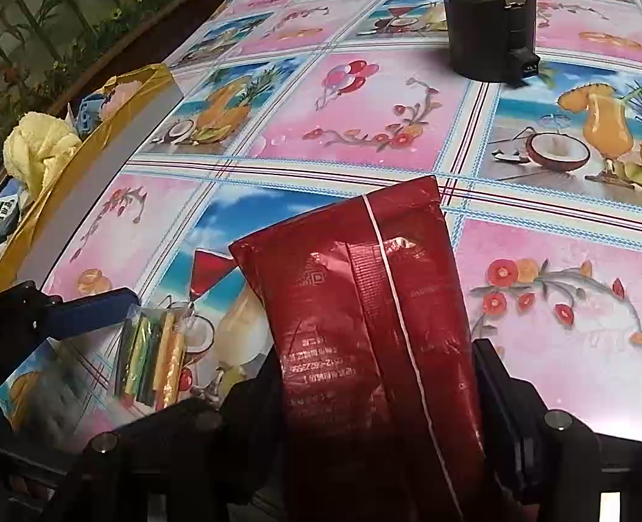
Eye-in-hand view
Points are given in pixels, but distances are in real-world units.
Point (239, 289) and point (531, 422) sit about 5.4 in from each other.
A straight line from point (162, 171) to point (222, 275) would be 5.3 in long.
The distance separating point (628, 319) and point (257, 207) is roughly 7.2 in.
Between point (628, 319) and point (239, 289), the one lying at greater depth is point (239, 289).
Point (257, 207) sits 7.9 in from the camera.
Point (222, 275) appears at a camera distance of 7.2 in.
